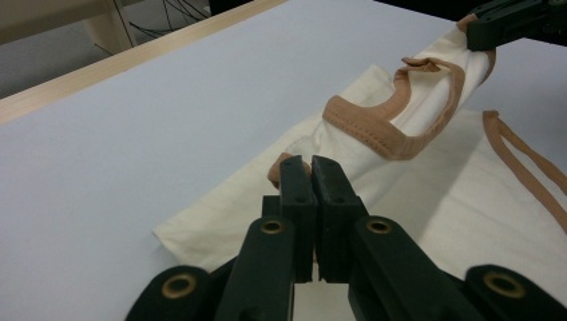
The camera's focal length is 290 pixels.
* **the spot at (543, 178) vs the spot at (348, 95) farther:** the spot at (348, 95)
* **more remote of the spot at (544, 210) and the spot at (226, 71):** the spot at (226, 71)
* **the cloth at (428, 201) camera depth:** 8.6 in
